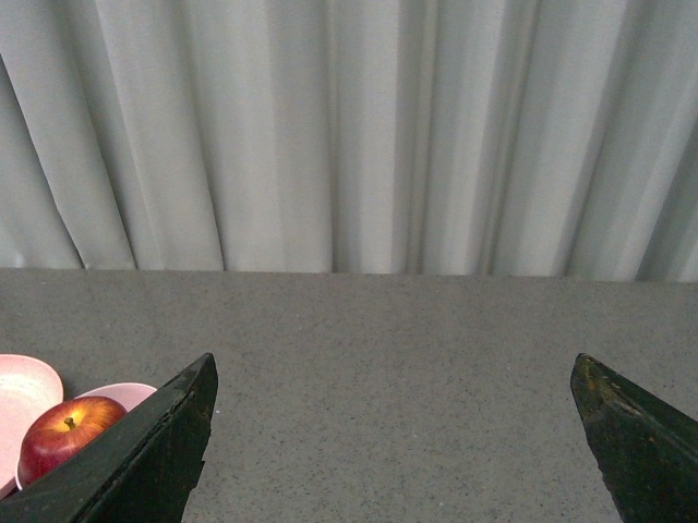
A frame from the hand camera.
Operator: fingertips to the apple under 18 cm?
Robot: No.
